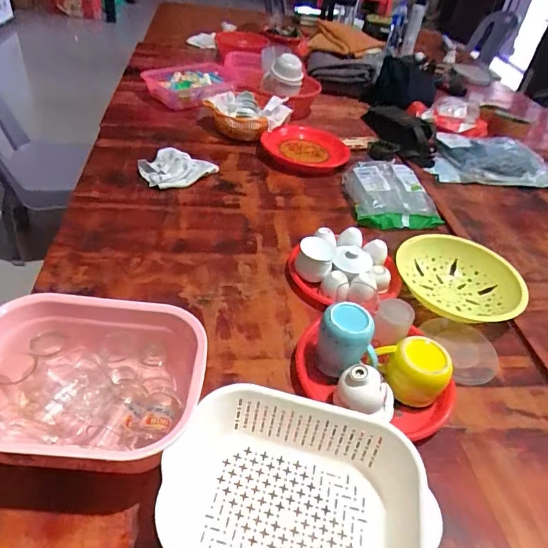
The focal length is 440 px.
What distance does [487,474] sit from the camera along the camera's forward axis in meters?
0.625

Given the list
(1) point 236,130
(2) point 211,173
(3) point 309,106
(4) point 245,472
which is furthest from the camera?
(3) point 309,106

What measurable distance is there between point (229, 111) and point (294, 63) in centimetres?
30.8

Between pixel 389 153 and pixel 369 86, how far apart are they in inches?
22.42

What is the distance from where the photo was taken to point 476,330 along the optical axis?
0.839m

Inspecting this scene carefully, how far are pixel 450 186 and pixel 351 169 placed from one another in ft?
1.016

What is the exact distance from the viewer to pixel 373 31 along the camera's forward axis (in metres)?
2.410

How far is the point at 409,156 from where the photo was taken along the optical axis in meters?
1.337

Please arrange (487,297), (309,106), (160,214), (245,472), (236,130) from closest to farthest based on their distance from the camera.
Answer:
(245,472), (487,297), (160,214), (236,130), (309,106)

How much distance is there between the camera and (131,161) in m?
1.139

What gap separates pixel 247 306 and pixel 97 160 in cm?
67.1

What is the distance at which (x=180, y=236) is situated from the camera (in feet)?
3.190

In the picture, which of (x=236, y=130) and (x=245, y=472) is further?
(x=236, y=130)

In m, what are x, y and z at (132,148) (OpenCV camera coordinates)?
(-0.396, -0.351, 1.235)

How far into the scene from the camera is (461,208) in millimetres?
1190

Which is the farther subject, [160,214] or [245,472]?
[160,214]

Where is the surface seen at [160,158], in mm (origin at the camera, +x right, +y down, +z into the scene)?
(-301, -308, 1175)

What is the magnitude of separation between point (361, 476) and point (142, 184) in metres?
0.839

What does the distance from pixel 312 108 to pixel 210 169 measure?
1.837 ft

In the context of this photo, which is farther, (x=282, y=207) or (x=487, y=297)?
(x=282, y=207)

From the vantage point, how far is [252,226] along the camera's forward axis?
1016 mm

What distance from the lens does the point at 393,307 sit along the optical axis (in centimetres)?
73.1

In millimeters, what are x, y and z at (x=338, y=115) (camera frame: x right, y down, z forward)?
(239, -589, 1644)
